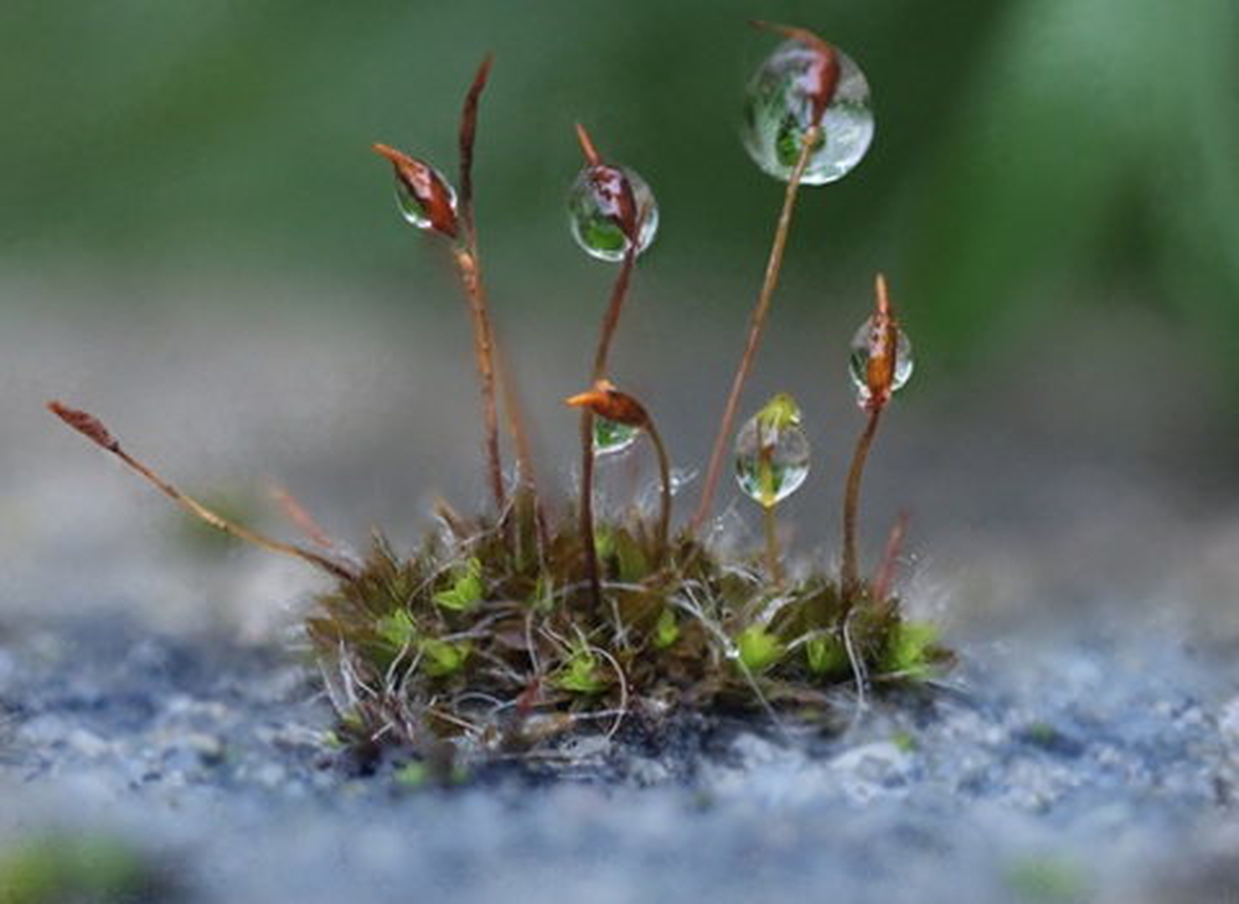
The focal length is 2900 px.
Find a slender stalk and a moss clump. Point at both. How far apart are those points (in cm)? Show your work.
Slender stalk: at (483, 324), depth ≈ 6.9 cm
Moss clump: at (600, 582), depth ≈ 6.8 cm
Offset in the image plane ≈ 0.7 cm
Depth offset = 6.9 - 6.8 = 0.1 cm
Straight-line distance = √(offset in the image plane² + depth offset²) = √(0.7² + 0.1²) = 0.7 cm
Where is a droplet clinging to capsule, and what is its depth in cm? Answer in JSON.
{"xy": [798, 107], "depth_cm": 6.6}
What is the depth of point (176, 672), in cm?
7.6
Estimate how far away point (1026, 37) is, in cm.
8.7
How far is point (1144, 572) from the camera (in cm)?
8.6
